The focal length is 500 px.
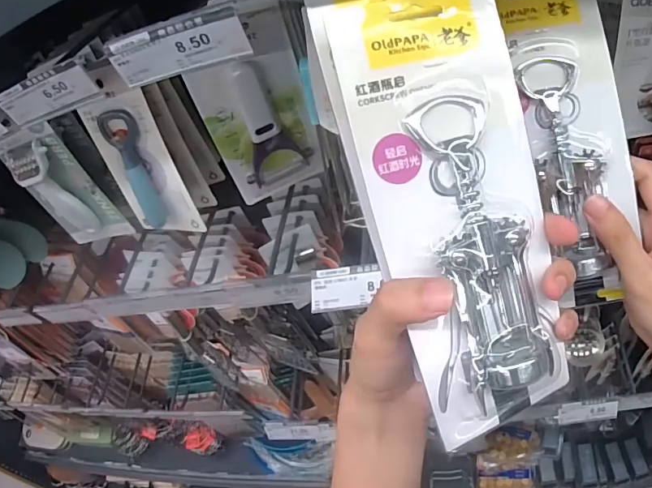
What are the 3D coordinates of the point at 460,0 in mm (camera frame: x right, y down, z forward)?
(62, -127, 231)

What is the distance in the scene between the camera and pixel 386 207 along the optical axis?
0.785 feet

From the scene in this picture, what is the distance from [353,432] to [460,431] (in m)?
0.081

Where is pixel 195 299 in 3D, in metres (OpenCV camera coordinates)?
(-0.144, 0.058, 0.536)

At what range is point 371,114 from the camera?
0.232m

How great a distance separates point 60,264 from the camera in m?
0.727

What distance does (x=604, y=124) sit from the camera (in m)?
0.282

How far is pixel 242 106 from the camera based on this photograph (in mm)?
432

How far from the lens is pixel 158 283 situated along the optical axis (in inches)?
25.01

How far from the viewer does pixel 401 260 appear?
0.789ft

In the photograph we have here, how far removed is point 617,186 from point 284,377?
2.560ft

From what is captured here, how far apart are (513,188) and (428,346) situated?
3.63 inches

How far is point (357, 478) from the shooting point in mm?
311

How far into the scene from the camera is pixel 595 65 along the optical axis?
0.275m

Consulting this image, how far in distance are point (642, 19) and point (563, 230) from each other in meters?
0.205

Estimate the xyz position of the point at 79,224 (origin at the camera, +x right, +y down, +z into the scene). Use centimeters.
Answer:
(-30.2, -2.7, 55.7)
